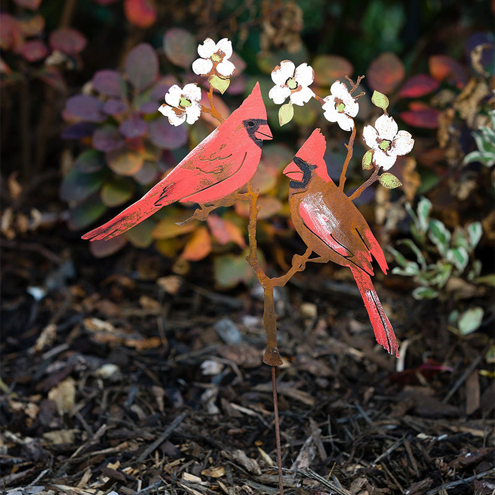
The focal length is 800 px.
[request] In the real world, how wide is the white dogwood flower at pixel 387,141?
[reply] 3.3 cm
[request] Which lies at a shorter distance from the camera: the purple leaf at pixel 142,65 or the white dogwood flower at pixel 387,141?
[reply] The white dogwood flower
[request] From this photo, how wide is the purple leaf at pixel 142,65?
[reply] 3.6 cm
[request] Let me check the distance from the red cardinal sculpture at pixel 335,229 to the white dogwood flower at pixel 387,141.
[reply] 7.7 cm
